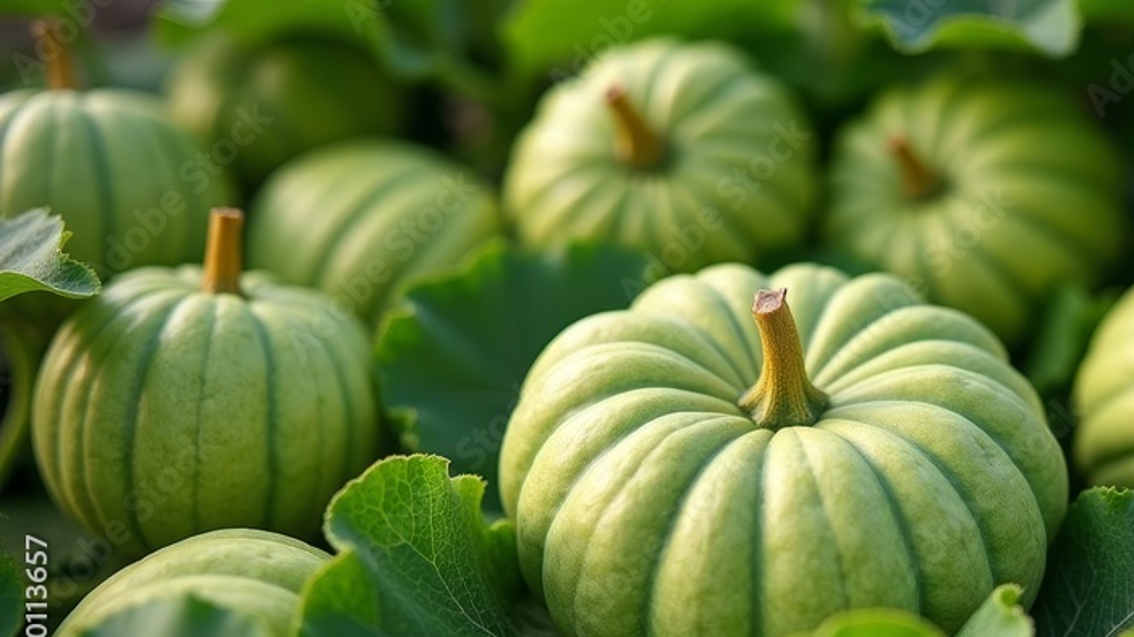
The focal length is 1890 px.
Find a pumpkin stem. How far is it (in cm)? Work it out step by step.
Position in the image: (780, 369)
Edges: (772, 290), (788, 426)
Size in the image = √((788 - 772)² + (426 - 290)²) = 137 px
Physical size ≈ 4.4 cm
Distance from the camera = focal length · physical size / size in the image = 1890 · 4.4 / 137 = 60.7 cm
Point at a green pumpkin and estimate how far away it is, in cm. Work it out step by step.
Position in the image: (767, 472)
Edges: (515, 526), (1044, 419)
Size in the image = √((1044 - 515)² + (526 - 419)²) = 540 px
Physical size ≈ 16.8 cm
Distance from the camera = focal length · physical size / size in the image = 1890 · 16.8 / 540 = 58.8 cm
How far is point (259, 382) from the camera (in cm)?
66.9
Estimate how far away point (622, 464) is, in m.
0.579
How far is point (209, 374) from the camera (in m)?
0.661
